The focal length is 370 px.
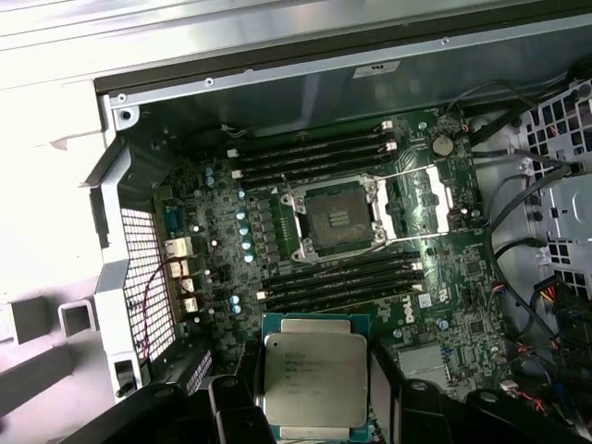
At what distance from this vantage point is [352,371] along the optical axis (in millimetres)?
149

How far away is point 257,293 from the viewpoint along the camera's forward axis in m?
0.34

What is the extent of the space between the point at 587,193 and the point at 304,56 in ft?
0.79

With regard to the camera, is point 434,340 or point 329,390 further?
point 434,340

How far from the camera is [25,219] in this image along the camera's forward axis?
0.36 metres

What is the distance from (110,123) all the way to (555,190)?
1.031 ft

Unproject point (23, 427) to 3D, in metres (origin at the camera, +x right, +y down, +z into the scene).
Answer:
(-0.267, 0.196, 0.359)

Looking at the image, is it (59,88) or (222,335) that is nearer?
(59,88)

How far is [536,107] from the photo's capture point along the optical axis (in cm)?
34.7

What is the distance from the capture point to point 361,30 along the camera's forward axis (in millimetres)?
207

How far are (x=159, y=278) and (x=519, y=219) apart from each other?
14.03 inches

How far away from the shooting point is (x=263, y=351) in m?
0.15

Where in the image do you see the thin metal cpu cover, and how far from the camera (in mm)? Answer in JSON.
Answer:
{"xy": [415, 198], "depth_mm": 358}

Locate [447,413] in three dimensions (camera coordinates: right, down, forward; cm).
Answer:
(4.2, 5.1, 9.9)

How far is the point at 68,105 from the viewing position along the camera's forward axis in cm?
20.3

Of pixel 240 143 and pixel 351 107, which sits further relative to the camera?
pixel 240 143

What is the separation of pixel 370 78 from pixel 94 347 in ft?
1.16

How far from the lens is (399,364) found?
1.153 feet
